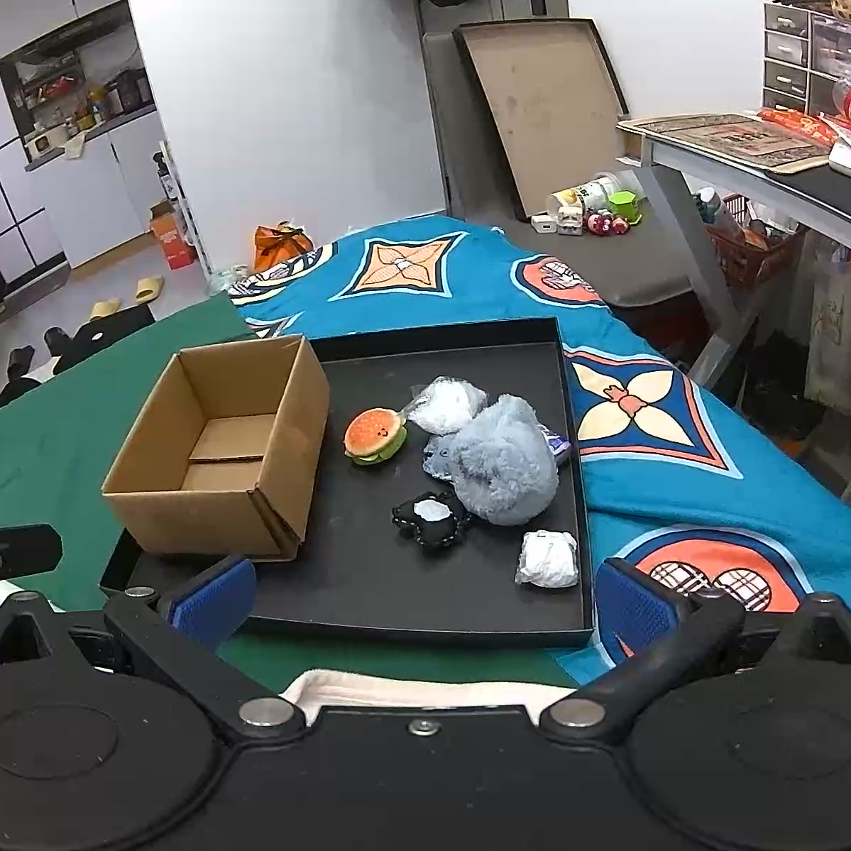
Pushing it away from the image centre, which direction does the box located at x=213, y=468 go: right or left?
left
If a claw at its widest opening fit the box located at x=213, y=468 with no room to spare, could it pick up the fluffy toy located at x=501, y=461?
yes
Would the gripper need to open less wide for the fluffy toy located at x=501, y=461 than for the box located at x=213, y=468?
yes
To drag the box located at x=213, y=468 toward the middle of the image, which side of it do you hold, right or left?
right
